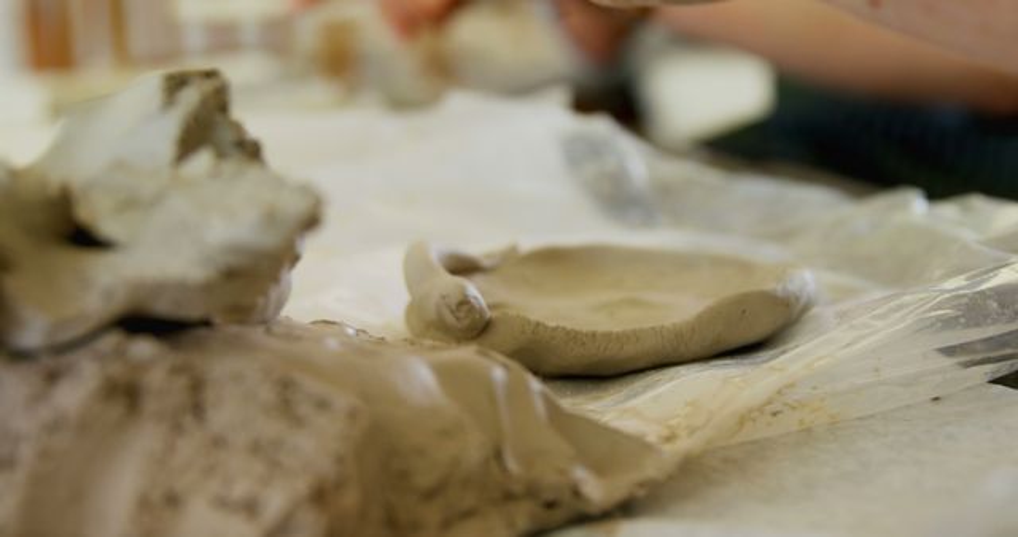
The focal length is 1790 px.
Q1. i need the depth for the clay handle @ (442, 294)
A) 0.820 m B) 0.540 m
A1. B

